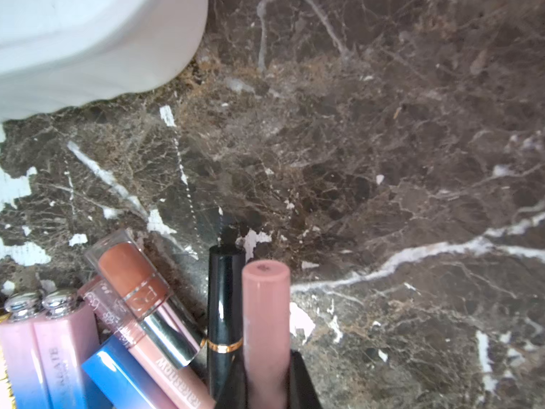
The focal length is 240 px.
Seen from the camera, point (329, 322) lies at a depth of 15 centimetres.
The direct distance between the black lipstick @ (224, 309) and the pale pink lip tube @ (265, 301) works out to 6 centimetres.
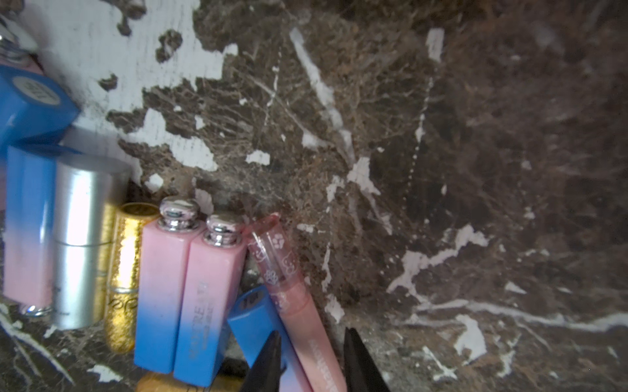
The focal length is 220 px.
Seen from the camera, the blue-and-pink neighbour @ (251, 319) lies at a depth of 10 centimetres.
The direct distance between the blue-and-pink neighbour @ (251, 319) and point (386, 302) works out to 7 centimetres.
